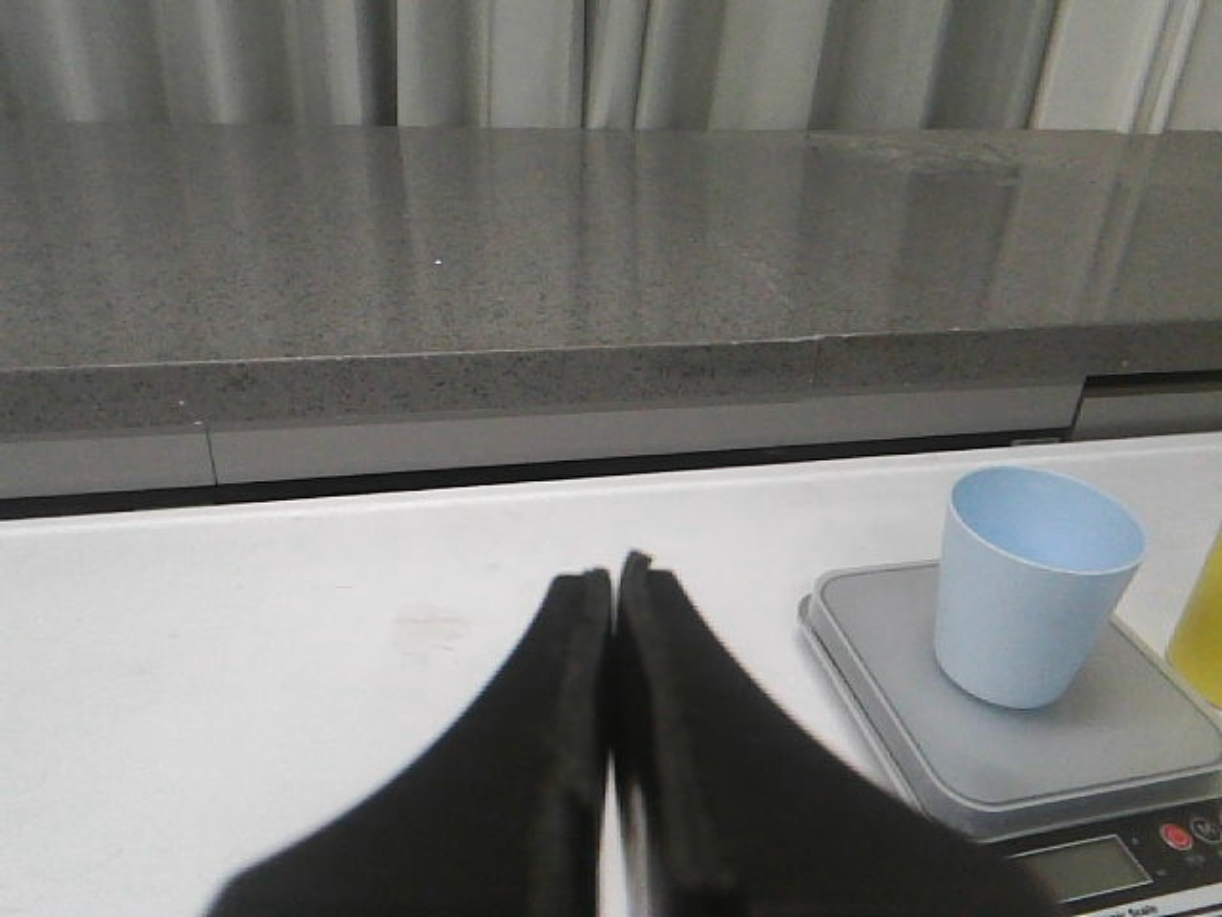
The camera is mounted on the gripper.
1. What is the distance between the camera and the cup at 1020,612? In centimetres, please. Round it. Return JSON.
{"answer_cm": 37}
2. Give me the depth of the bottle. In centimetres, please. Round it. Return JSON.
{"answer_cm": 47}
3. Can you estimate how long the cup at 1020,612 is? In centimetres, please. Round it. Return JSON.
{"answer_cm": 10}
